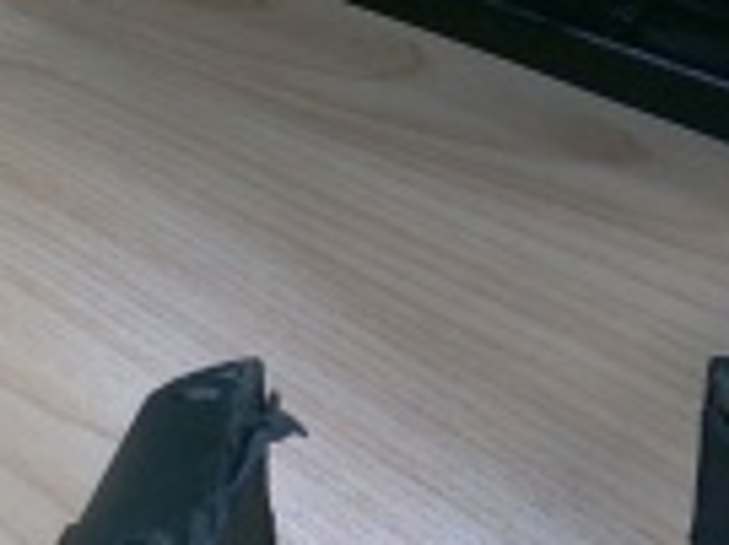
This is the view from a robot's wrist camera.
Comparing the spot at pixel x=666, y=137 with the spot at pixel x=159, y=29, the object at greater depth is the spot at pixel x=159, y=29.
Going straight from the spot at pixel x=40, y=299 to the spot at pixel x=726, y=342 covers 12.3 centimetres.
The range from the camera to the spot at pixel x=531, y=40 is 22.7 centimetres.
The 3D distance between the spot at pixel x=159, y=29 and the spot at pixel x=78, y=196 comes to 4.8 centimetres.
